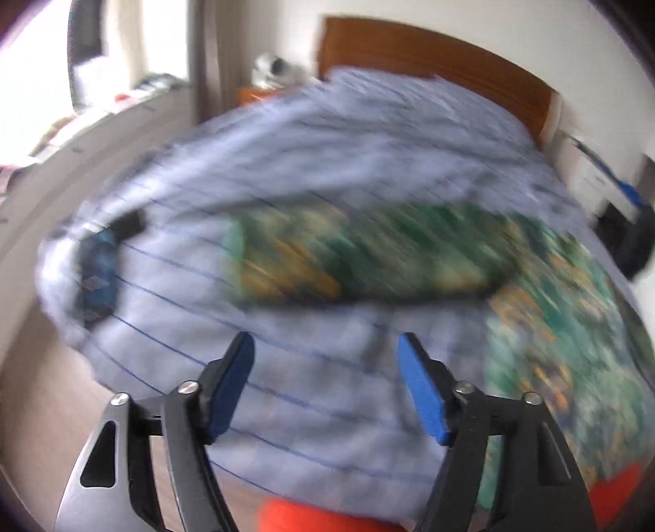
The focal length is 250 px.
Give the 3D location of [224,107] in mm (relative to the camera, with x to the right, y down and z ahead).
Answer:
(-807, -1266, 1617)

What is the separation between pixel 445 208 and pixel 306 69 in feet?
6.362

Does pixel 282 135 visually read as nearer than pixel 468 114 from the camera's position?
Yes

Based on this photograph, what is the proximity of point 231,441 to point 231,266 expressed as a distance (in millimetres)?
195

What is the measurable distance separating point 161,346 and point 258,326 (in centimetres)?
11.5

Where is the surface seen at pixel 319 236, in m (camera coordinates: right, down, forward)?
(-0.010, -0.036, 0.315)

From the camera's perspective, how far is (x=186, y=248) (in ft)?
1.039

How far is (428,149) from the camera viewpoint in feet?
2.229

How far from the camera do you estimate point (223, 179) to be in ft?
1.405

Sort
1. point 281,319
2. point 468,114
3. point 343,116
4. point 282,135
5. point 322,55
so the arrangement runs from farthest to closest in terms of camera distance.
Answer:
point 322,55 > point 468,114 > point 343,116 > point 282,135 > point 281,319

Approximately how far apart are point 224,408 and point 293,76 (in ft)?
7.491

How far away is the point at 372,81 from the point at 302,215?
1.375 metres

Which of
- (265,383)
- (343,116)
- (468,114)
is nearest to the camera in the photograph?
(265,383)

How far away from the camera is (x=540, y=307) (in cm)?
28.9

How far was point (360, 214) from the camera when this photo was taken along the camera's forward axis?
0.353 m

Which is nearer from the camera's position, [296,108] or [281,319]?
[281,319]

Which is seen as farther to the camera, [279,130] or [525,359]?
[279,130]

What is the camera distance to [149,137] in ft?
4.115

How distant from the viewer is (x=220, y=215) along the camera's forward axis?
0.361 metres

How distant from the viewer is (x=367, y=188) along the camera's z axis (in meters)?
0.444

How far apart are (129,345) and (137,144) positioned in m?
1.666

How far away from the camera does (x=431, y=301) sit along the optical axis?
0.977 feet

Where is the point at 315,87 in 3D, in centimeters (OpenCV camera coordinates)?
(-6.7, -111.7, 130.4)
